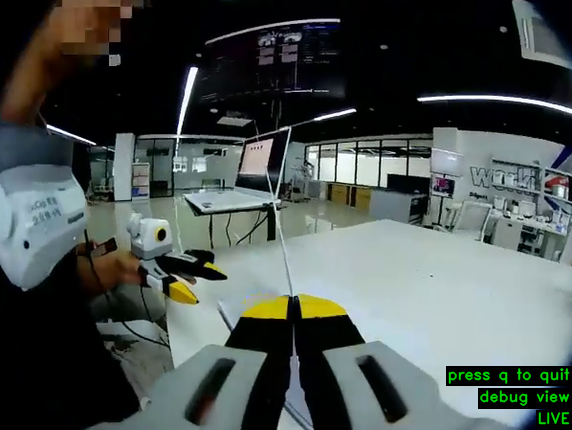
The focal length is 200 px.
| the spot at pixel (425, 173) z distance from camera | 451.9 cm |
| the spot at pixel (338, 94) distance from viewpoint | 56.9 cm |
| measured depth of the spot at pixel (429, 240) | 72.5 cm |
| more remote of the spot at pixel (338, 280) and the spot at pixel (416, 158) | The spot at pixel (416, 158) |
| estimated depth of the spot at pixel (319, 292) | 39.7 cm |
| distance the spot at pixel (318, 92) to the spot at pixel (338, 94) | 6.8 cm |
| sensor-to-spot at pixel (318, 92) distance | 58.2 cm |
